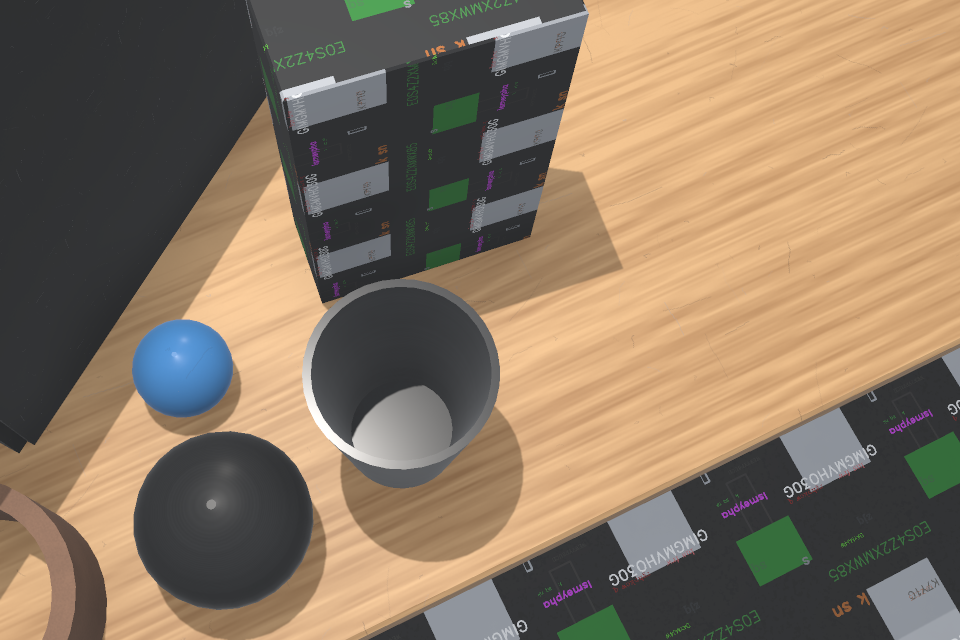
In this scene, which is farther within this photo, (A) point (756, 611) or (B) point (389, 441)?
(A) point (756, 611)

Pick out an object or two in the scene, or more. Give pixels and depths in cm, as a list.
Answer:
- cup (401,379): 50.8 cm

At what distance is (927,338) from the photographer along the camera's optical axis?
0.534m

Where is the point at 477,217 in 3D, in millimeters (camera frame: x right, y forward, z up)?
(-1, 491, 42)

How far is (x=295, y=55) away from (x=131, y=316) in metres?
0.201

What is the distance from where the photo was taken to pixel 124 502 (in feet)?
1.609

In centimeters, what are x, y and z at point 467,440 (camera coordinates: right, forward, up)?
(-0.4, 41.3, -4.1)

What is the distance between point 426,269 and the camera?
1.731ft

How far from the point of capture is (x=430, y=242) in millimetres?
499

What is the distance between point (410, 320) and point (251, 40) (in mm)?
144

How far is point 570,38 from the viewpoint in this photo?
14.84 inches

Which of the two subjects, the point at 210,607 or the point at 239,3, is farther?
the point at 239,3

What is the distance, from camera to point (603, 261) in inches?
21.11

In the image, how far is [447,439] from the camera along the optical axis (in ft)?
1.648

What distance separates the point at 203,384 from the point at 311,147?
5.23 inches

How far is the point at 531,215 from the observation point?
1.678 ft

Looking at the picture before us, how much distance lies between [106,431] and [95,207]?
105 mm

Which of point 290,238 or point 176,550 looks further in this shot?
point 290,238
